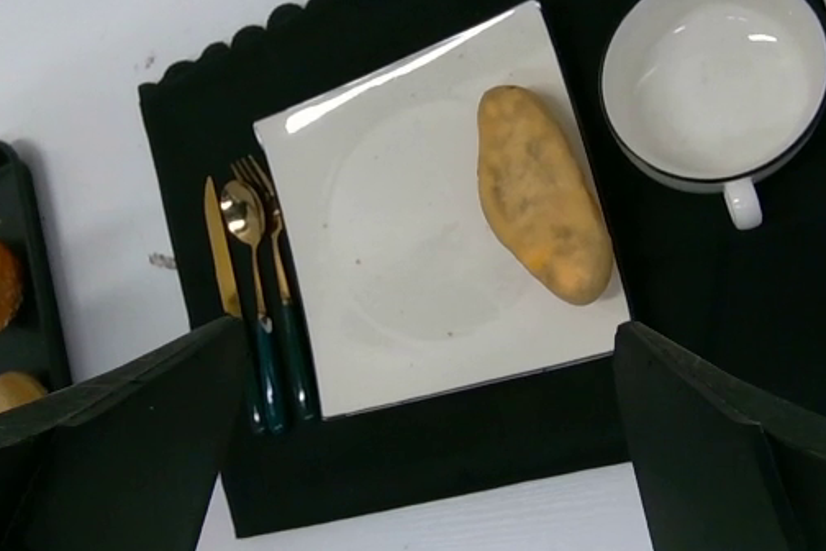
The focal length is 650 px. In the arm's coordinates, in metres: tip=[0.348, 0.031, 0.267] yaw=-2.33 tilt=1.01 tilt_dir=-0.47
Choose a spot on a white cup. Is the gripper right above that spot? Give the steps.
White cup: pixel (717, 71)
Spot straight below the gripper: (618, 315)
Offset right in the image ≈ 0.056 m
Offset up in the image ≈ 0.129 m
Image right, in the arm's axes = (cos(yaw), sin(yaw)) = (cos(-2.33), sin(-2.33)) = (-0.688, -0.725)
Image up, in the arm's axes = (-sin(yaw), cos(yaw)) = (0.725, -0.688)
Move = offset right × image right + offset up × image up = 0.056 × (-0.688, -0.725) + 0.129 × (0.725, -0.688) = (0.055, -0.129) m
New position = tip + move = (0.348, 0.031) + (0.055, -0.129) = (0.403, -0.098) m
Length of the move = √(0.055² + (-0.129)²) = 0.140 m
Lined up (within 0.02 m)? 0.140 ≥ 0.02, so no
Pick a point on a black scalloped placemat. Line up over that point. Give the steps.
Black scalloped placemat: pixel (821, 305)
Spot straight below the gripper: (618, 315)
Offset right in the image ≈ 0.103 m
Offset up in the image ≈ 0.005 m
Image right, in the arm's axes = (cos(yaw), sin(yaw)) = (cos(-2.33), sin(-2.33)) = (-0.688, -0.725)
Image up, in the arm's axes = (-sin(yaw), cos(yaw)) = (0.725, -0.688)
Move = offset right × image right + offset up × image up = 0.103 × (-0.688, -0.725) + 0.005 × (0.725, -0.688) = (-0.067, -0.078) m
New position = tip + move = (0.348, 0.031) + (-0.067, -0.078) = (0.281, -0.047) m
Length of the move = √((-0.067)² + (-0.078)²) = 0.103 m
Lined up to begin with (within 0.02 m)? 0.103 ≥ 0.02, so no
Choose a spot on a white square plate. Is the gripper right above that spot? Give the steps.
White square plate: pixel (422, 305)
Spot straight below the gripper: (618, 315)
Offset right in the image ≈ -0.122 m
Offset up in the image ≈ 0.005 m
Image right, in the arm's axes = (cos(yaw), sin(yaw)) = (cos(-2.33), sin(-2.33)) = (-0.688, -0.725)
Image up, in the arm's axes = (-sin(yaw), cos(yaw)) = (0.725, -0.688)
Move = offset right × image right + offset up × image up = -0.122 × (-0.688, -0.725) + 0.005 × (0.725, -0.688) = (0.088, 0.085) m
New position = tip + move = (0.348, 0.031) + (0.088, 0.085) = (0.436, 0.116) m
Length of the move = √(0.088² + 0.085²) = 0.122 m
Lined up (within 0.02 m)? 0.122 ≥ 0.02, so no
